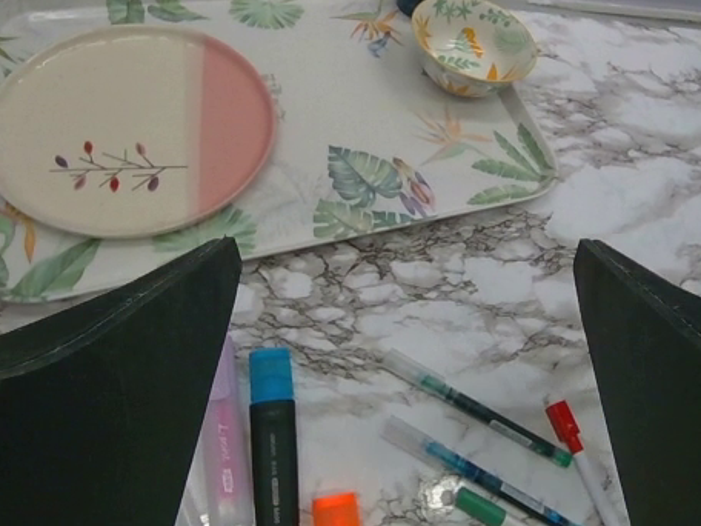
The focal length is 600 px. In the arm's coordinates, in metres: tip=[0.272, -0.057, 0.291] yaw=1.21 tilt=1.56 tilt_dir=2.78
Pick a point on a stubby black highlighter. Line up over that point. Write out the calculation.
Stubby black highlighter: at (271, 388)
Spot straight below the gripper: (319, 496)
Error right in the image ≈ -0.037 m
Error up in the image ≈ 0.056 m
Image right, in the arm's axes = (cos(yaw), sin(yaw)) = (cos(1.21), sin(1.21)) = (0.353, 0.936)
Image up, in the arm's axes = (-sin(yaw), cos(yaw)) = (-0.936, 0.353)
Move = error right · image right + error up · image up = -0.037 · (0.353, 0.936) + 0.056 · (-0.936, 0.353) = (-0.065, -0.015) m
Goal = tip + move = (0.272, -0.057) + (-0.065, -0.015) = (0.207, -0.072) m
Distance to move = √((-0.065)² + (-0.015)²) = 0.067 m
Lined up before the move (within 0.02 m)? 0.067 ≥ 0.02, so no
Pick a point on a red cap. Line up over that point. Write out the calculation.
Red cap: at (558, 411)
Spot straight below the gripper: (319, 496)
Error right in the image ≈ 0.157 m
Error up in the image ≈ 0.058 m
Image right, in the arm's axes = (cos(yaw), sin(yaw)) = (cos(1.21), sin(1.21)) = (0.353, 0.936)
Image up, in the arm's axes = (-sin(yaw), cos(yaw)) = (-0.936, 0.353)
Move = error right · image right + error up · image up = 0.157 · (0.353, 0.936) + 0.058 · (-0.936, 0.353) = (0.001, 0.167) m
Goal = tip + move = (0.272, -0.057) + (0.001, 0.167) = (0.273, 0.110) m
Distance to move = √(0.001² + 0.167²) = 0.167 m
Lined up before the move (within 0.02 m)? 0.167 ≥ 0.02, so no
